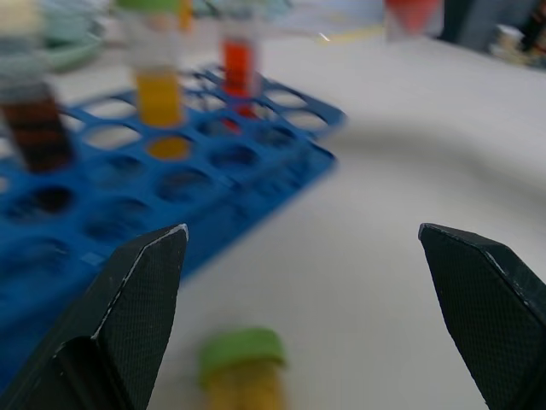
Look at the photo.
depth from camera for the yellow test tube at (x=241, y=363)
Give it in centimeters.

13.2 centimeters

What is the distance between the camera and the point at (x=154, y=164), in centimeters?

18.3 centimeters

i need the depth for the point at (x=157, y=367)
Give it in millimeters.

74 millimeters

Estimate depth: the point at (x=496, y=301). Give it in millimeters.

67 millimeters

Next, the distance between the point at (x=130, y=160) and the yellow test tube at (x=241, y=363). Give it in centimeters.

12.4 centimeters

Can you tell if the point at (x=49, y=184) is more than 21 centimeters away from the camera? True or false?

false

